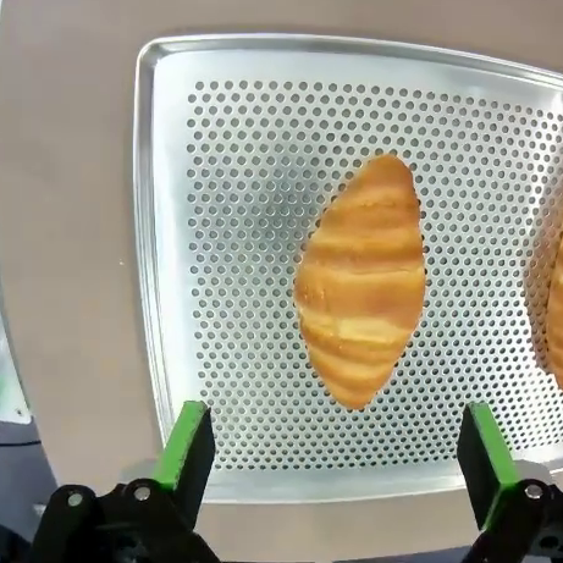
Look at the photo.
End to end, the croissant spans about 12 centimeters.
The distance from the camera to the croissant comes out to 22 centimeters.
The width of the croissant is 7 centimeters.
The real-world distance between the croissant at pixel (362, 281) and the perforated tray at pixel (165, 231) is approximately 12 centimeters.
